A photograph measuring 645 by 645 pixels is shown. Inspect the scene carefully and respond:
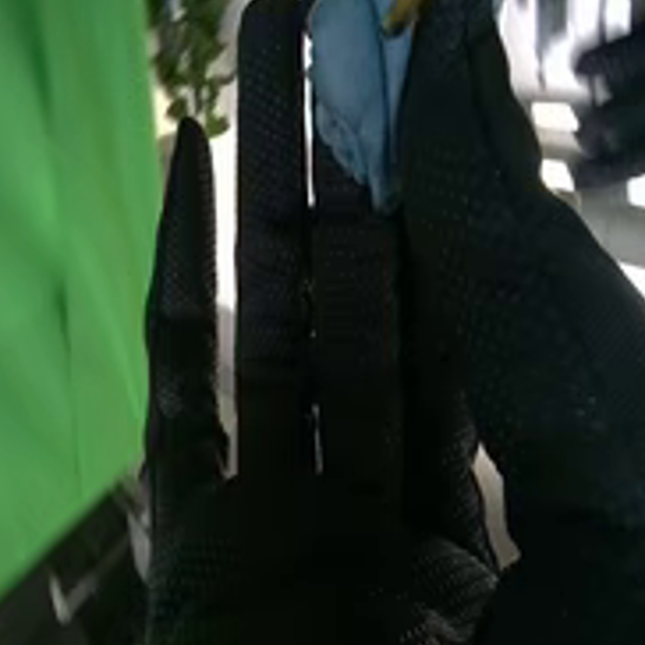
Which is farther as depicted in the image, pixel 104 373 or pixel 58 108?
pixel 104 373

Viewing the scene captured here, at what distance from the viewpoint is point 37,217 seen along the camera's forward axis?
1.086 m

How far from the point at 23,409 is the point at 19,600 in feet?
4.850

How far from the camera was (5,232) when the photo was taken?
103.0 centimetres

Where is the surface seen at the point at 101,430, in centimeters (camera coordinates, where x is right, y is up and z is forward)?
(-78.6, -21.6, 138.1)

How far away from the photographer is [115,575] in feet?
7.594

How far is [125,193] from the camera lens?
1281 mm

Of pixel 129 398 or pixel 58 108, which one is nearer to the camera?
pixel 58 108

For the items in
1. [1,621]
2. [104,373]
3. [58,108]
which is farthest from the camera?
[1,621]

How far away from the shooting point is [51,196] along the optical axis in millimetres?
1105

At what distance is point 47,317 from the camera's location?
116.1 centimetres

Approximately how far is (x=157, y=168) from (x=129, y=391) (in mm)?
474

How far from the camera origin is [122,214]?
1283mm

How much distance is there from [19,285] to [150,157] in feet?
1.464

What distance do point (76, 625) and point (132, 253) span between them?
5.001ft

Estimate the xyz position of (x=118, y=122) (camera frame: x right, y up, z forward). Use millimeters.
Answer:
(-645, 356, 1218)

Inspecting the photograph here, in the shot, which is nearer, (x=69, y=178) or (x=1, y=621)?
(x=69, y=178)

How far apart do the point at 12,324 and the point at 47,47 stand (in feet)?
1.471

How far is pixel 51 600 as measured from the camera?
2185mm

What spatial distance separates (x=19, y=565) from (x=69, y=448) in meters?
0.243

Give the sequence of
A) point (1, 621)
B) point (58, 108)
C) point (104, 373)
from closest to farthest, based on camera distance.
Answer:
point (58, 108) < point (104, 373) < point (1, 621)

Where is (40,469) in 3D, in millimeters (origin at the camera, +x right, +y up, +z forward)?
(-902, -265, 1233)

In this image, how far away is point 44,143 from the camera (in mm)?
1063
